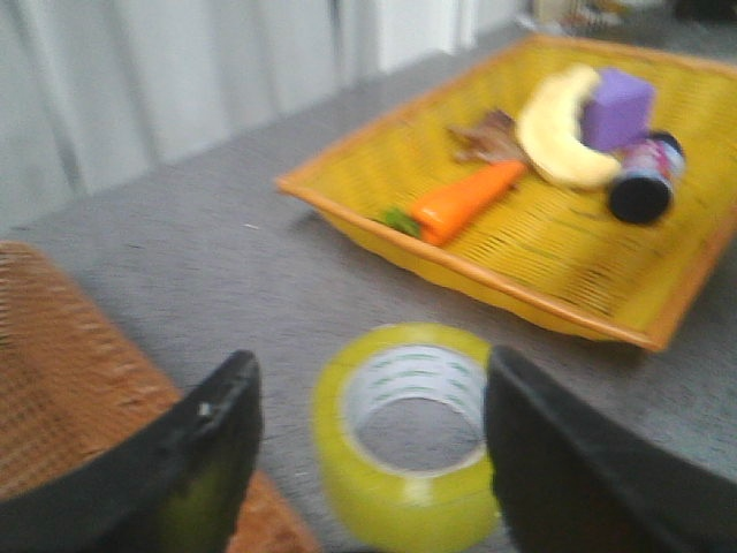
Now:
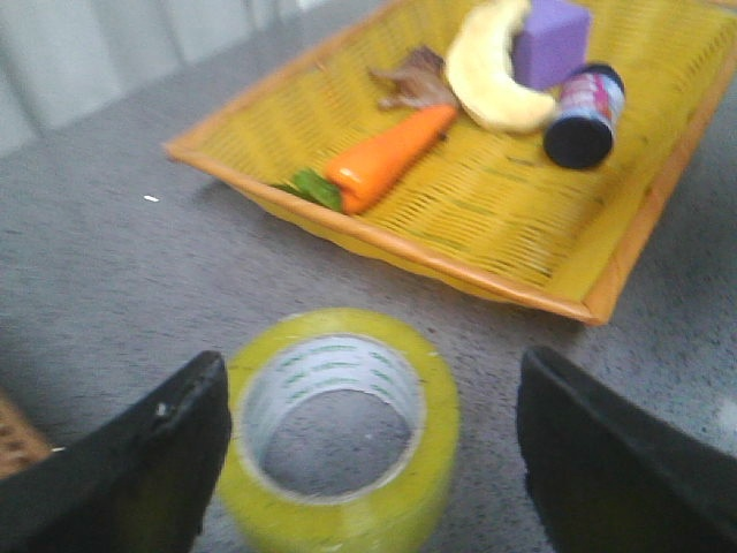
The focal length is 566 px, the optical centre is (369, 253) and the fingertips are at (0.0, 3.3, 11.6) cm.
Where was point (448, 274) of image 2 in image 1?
[520, 299]
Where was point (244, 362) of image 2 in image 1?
[344, 359]
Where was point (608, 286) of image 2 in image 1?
[666, 319]
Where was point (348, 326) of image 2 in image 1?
[433, 338]
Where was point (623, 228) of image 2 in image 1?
[680, 276]
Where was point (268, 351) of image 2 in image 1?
[364, 353]
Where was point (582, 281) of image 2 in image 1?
[641, 315]
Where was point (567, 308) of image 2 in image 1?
[627, 334]
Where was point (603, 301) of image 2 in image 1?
[662, 331]
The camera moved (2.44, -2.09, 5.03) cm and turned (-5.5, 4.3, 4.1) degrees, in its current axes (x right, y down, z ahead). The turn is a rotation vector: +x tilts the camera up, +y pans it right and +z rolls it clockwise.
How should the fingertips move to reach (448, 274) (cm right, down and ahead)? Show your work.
Match in image 1: (520, 299)
Lens distortion: small
With the camera's turn undone = (520, 299) rotated by (5.5, -4.3, -4.1) degrees = (476, 235)
Shift in y = 235 - 274 = -39 px
Pixels from centre = 235 - 253 = -18 px
Depth = (focal length * move down - pixels from centre * move ahead) / shift = (566 * (-2.09) - (-18) * 5.03) / (-39) = (-1182.94 - (-90.54)) / (-39) = -1092.4 / (-39) = 28.0 cm
Right of the camera = (x - centre x) * depth / focal length = (448 - 369) * 28.0 / 566 = 3.9 cm
Down from the camera = (y - centre y) * depth / focal length = (274 - 253) * 28.0 / 566 = 1.0 cm
Offset = (right, down, depth) - fingertips = (3.9, 1.0, 28.0) - (0.0, 3.3, 11.6) = (3.9, -2.3, 16.4) cm
Is that point where the fingertips would close? no
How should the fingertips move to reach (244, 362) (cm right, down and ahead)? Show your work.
Match in image 1: (344, 359)
Lens distortion: small
With the camera's turn undone = (344, 359) rotated by (5.5, -4.3, -4.1) degrees = (308, 307)
Shift in x = 308 - 244 = 64 px
Pixels from centre = 308 - 369 = -61 px
Depth = (focal length * move right - pixels from centre * move ahead) / shift = (566 * 2.44 - (-61) * 5.03) / 64 = (1381.04 - (-306.83)) / 64 = 1687.87 / 64 = 26.4 cm
Right of the camera = (x - centre x) * depth / focal length = (244 - 369) * 26.4 / 566 = -5.8 cm
Down from the camera = (y - centre y) * depth / focal length = (362 - 253) * 26.4 / 566 = 5.1 cm
Offset = (right, down, depth) - fingertips = (-5.8, 5.1, 26.4) - (0.0, 3.3, 11.6) = (-5.8, 1.8, 14.8) cm
Is that point where the fingertips would close? no
